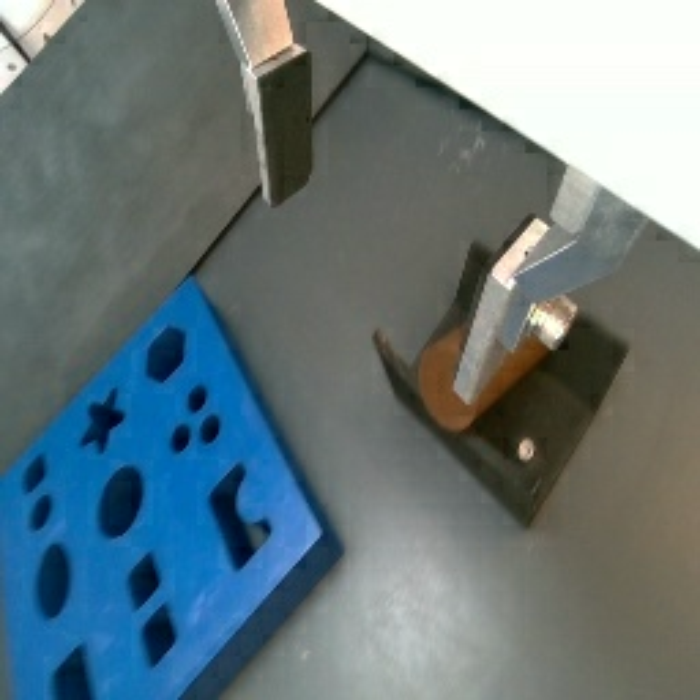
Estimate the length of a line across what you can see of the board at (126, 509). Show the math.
True size ~ 24.9 cm
Opposite edges: (45, 432), (263, 639)
Size in the image = sqrt((263 - 45)**2 + (639 - 432)**2) = 301 px
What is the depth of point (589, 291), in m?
0.326
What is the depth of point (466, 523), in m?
0.295
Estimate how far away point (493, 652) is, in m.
0.264
